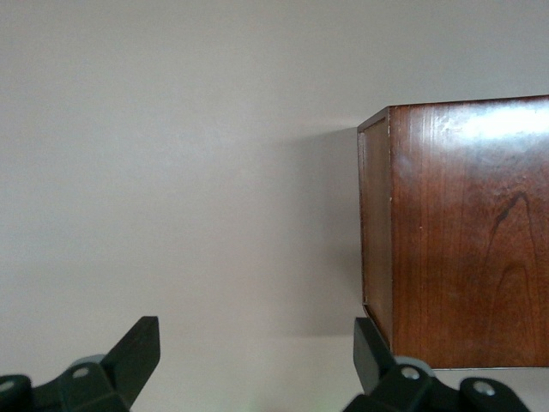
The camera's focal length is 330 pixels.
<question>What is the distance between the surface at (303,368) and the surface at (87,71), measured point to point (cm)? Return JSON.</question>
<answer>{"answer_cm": 71.8}</answer>
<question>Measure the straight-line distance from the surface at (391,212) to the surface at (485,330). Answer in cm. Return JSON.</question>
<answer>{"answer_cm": 19.7}</answer>
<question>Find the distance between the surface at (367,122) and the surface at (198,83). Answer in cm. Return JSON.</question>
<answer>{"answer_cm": 31.9}</answer>
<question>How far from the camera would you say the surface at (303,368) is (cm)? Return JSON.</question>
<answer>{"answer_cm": 67.3}</answer>
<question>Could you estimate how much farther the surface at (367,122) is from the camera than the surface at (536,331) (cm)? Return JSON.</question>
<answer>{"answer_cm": 10.1}</answer>
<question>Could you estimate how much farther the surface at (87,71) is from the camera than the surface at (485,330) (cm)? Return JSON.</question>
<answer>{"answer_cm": 20.2}</answer>
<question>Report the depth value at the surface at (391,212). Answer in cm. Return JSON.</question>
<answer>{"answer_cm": 41.5}</answer>
